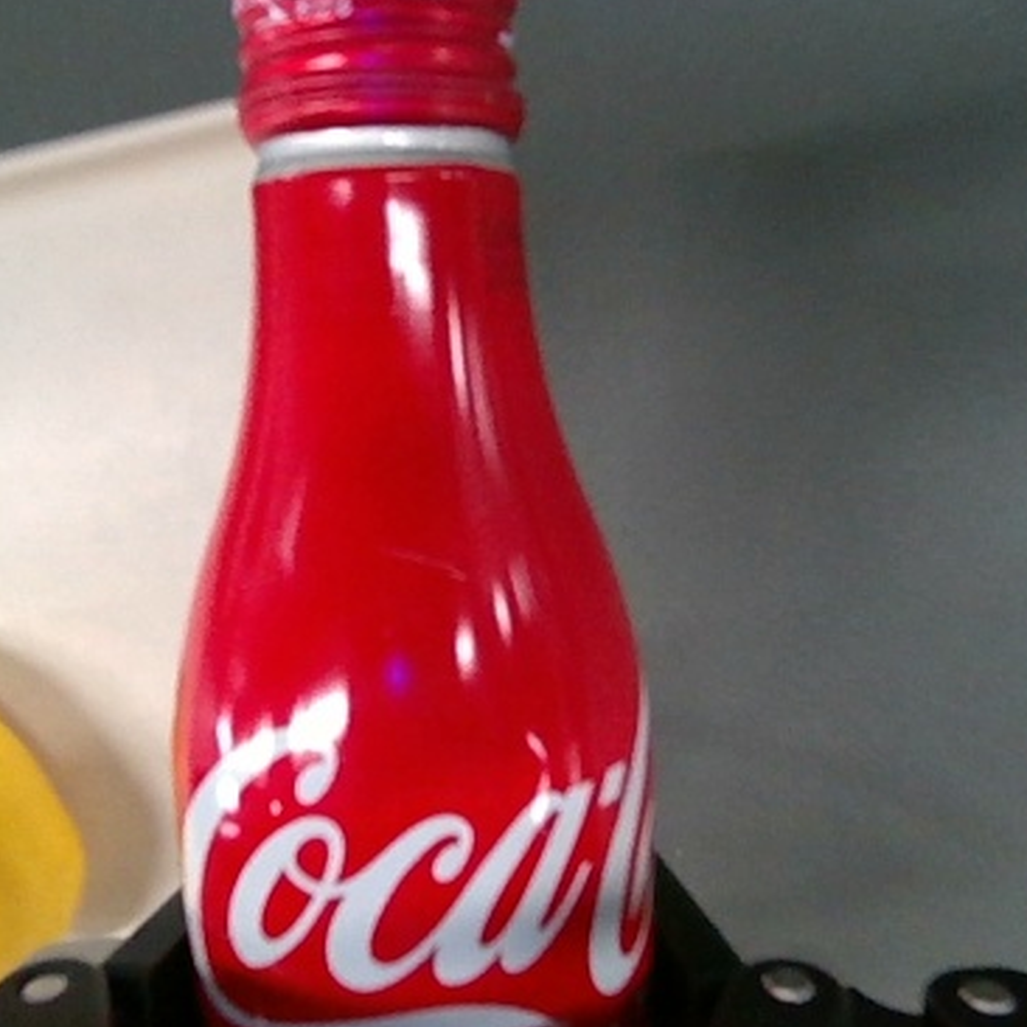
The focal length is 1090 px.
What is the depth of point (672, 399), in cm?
23.3
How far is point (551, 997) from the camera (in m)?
0.103
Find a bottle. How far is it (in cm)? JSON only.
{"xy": [413, 789], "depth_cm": 9.7}
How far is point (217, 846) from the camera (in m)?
0.102
